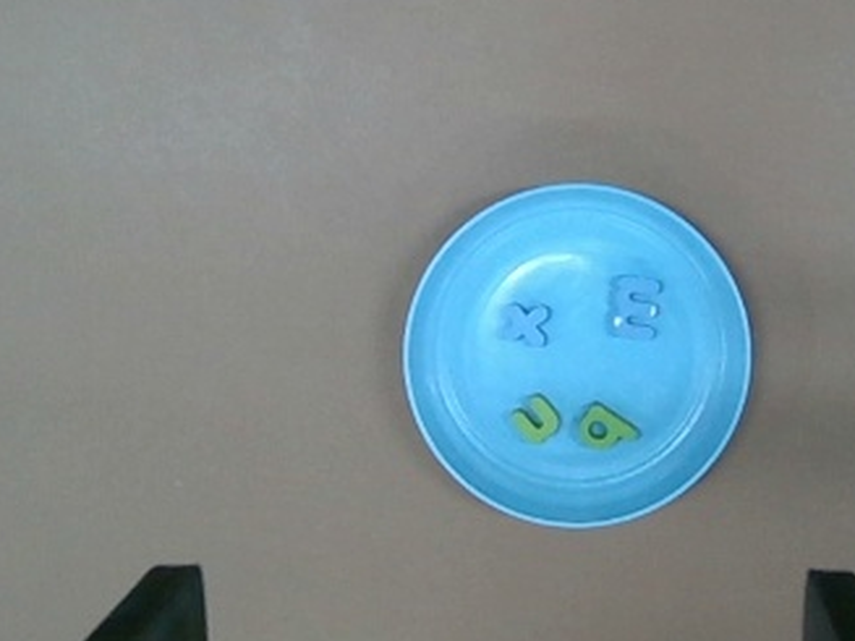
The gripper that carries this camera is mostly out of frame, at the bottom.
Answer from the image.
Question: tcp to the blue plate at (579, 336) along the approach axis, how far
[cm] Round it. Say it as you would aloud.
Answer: Forty-four centimetres.

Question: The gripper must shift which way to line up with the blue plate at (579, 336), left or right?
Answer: Right.

